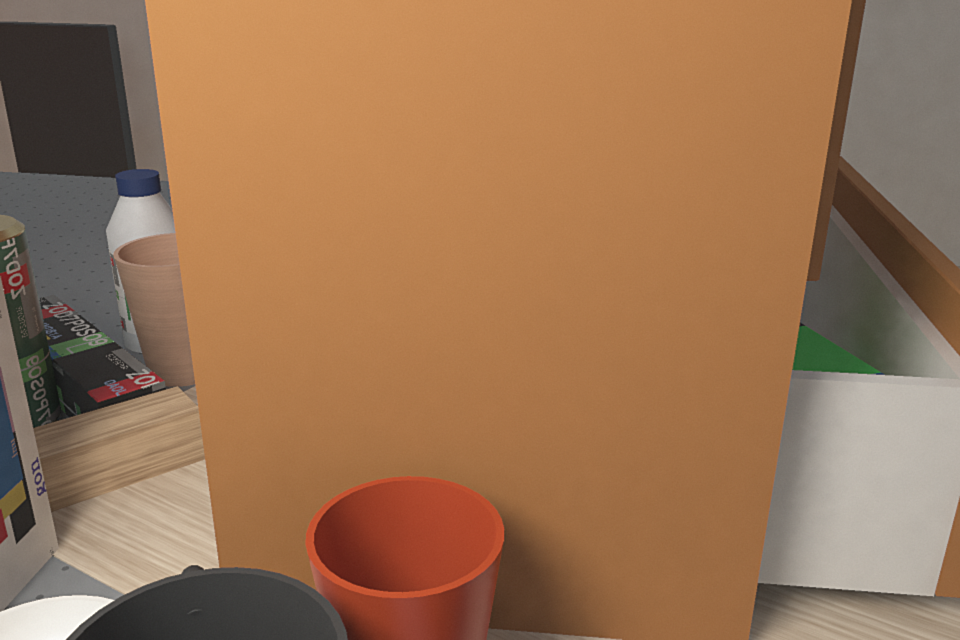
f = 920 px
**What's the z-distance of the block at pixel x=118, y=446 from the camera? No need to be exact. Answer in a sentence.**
The distance between the camera and the block at pixel x=118, y=446 comes out to 520mm.

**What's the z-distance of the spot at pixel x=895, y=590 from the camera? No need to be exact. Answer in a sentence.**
The distance between the camera and the spot at pixel x=895, y=590 comes out to 427mm.

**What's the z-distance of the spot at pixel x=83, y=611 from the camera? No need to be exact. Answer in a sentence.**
The distance between the camera and the spot at pixel x=83, y=611 comes out to 408mm.

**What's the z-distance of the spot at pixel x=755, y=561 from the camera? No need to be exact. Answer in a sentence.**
The distance between the camera and the spot at pixel x=755, y=561 comes out to 397mm.

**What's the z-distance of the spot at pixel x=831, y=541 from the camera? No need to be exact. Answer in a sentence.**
The distance between the camera and the spot at pixel x=831, y=541 comes out to 420mm.

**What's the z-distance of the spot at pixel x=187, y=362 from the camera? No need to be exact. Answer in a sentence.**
The distance between the camera and the spot at pixel x=187, y=362 comes out to 638mm.

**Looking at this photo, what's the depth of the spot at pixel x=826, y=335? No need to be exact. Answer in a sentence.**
Measured from the camera, the spot at pixel x=826, y=335 is 596mm away.

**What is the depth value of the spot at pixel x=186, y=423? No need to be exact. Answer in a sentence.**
From where the picture was taken, the spot at pixel x=186, y=423 is about 542mm away.

